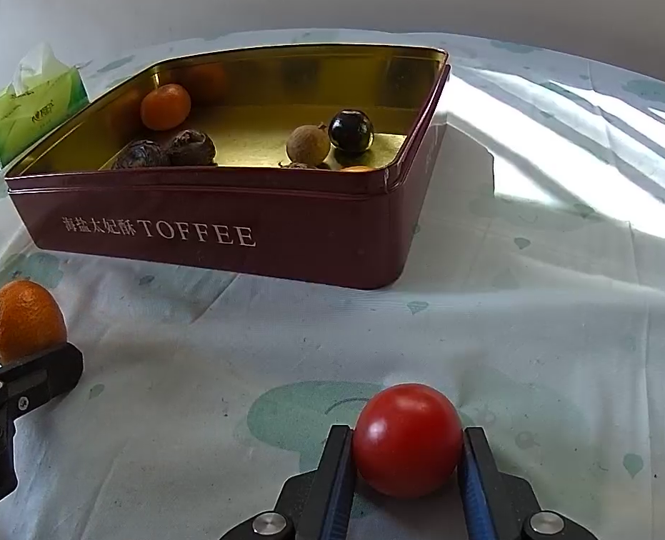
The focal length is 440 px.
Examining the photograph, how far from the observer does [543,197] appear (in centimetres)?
21.1

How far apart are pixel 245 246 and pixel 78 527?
0.124 m

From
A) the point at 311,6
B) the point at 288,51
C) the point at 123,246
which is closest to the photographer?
the point at 123,246

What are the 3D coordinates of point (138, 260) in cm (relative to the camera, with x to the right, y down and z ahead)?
(-9.8, -0.7, 20.6)

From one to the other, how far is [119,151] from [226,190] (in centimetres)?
20.8

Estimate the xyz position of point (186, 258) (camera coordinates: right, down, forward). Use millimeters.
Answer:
(-67, -7, 194)

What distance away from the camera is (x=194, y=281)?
0.189m

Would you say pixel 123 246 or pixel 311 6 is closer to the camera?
pixel 123 246

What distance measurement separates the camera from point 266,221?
164 mm

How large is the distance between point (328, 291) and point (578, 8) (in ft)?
1.868

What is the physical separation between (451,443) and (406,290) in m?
0.080

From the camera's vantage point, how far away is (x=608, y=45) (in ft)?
1.530

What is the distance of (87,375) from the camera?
0.516ft

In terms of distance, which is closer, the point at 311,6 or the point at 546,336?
the point at 546,336

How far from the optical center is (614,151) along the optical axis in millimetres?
249

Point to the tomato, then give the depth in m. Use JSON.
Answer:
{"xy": [406, 441], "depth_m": 0.097}

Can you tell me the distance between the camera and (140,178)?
16.9 cm

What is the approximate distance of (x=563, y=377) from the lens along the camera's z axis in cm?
13.2
